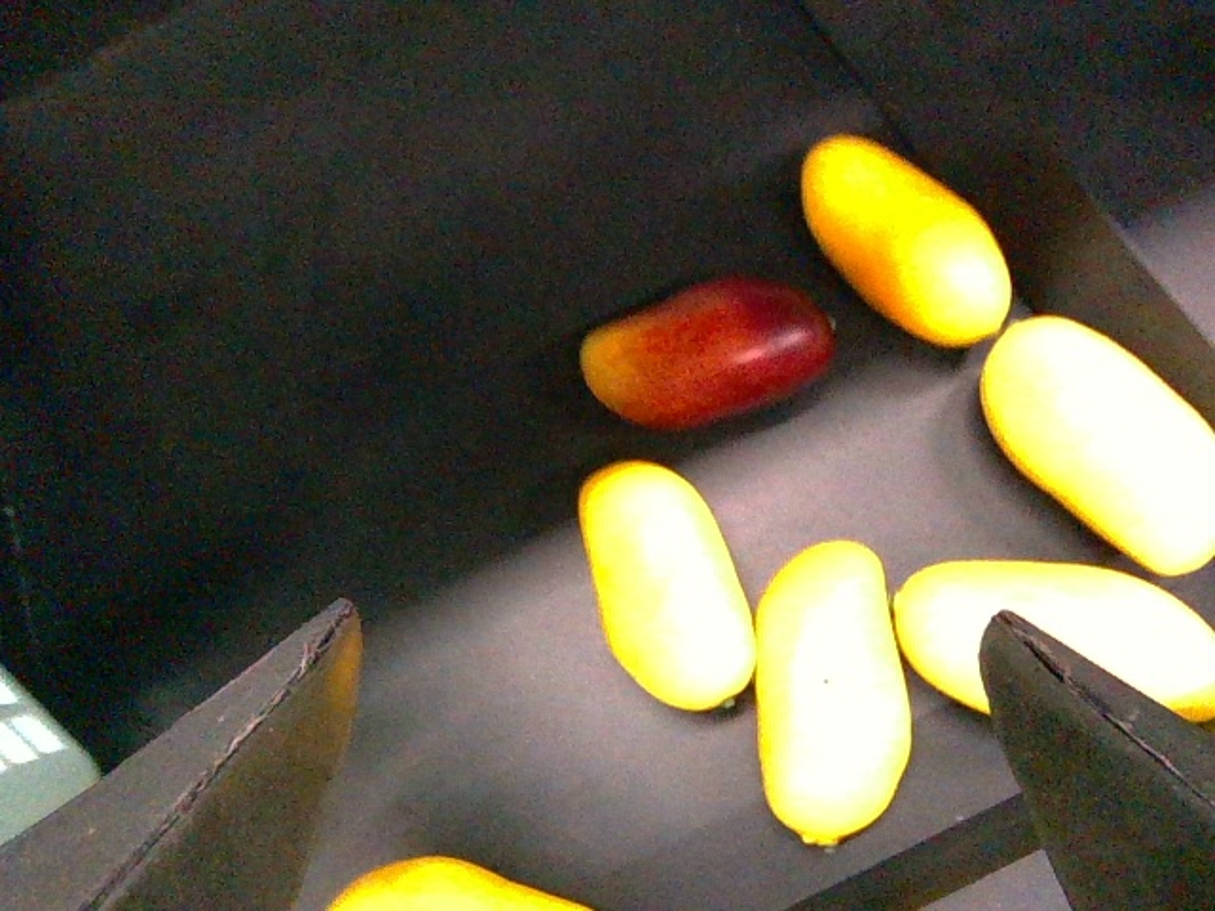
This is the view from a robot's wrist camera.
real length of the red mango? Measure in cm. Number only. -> 11.9
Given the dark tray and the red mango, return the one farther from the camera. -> dark tray
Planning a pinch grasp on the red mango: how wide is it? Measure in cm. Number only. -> 6.6
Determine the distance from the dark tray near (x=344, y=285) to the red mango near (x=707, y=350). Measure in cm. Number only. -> 23.0
